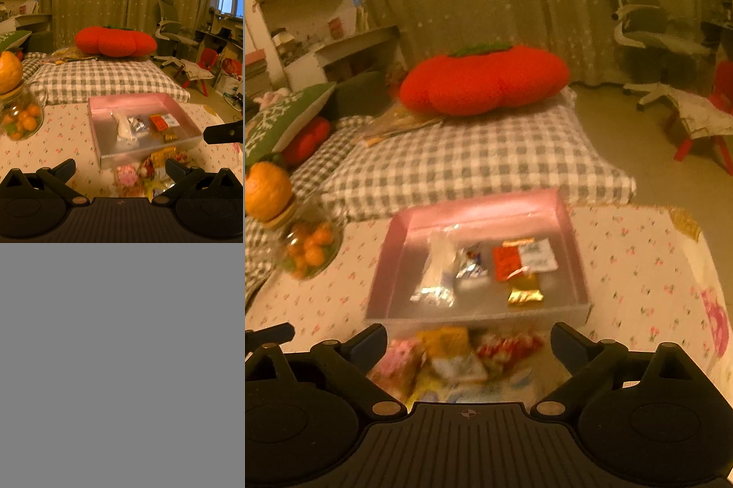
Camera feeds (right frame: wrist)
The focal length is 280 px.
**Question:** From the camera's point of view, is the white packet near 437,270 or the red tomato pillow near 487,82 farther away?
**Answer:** the red tomato pillow

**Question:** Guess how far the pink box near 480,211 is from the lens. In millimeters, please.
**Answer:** approx. 432 mm

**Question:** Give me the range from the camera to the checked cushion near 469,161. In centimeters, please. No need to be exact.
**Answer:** approx. 46 cm

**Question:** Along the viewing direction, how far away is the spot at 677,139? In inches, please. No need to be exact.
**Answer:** approx. 45 in

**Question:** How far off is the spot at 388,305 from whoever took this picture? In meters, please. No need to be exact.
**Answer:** approx. 0.35 m

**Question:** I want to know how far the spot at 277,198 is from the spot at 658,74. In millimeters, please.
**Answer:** approx. 2098 mm

